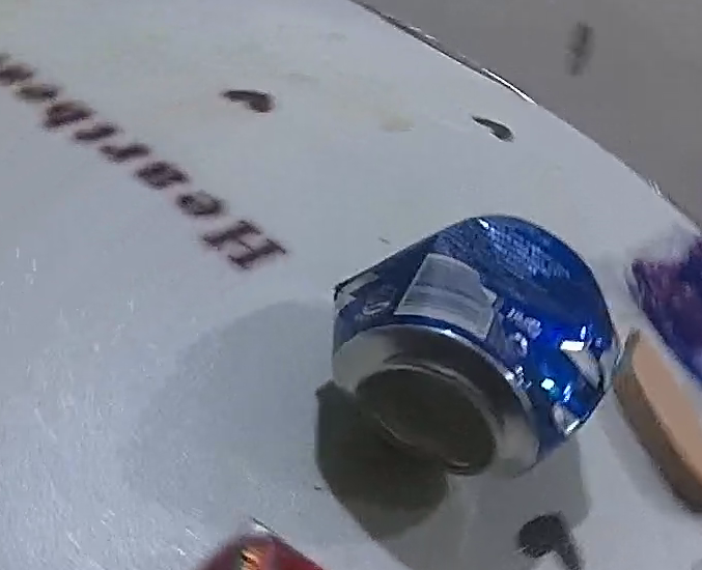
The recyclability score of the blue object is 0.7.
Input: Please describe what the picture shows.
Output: The picture shows a crushed blue can lying on a white surface decorated with dark lettering and small dark shapes, with parts of red, tan and purple objects visible near the edges.
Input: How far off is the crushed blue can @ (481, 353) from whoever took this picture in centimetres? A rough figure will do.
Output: 21 cm.
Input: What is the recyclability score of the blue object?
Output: The recyclability score of the blue object is 0.7.
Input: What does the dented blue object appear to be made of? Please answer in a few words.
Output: Thin, shiny metal.
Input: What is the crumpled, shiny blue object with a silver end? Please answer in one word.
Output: Can
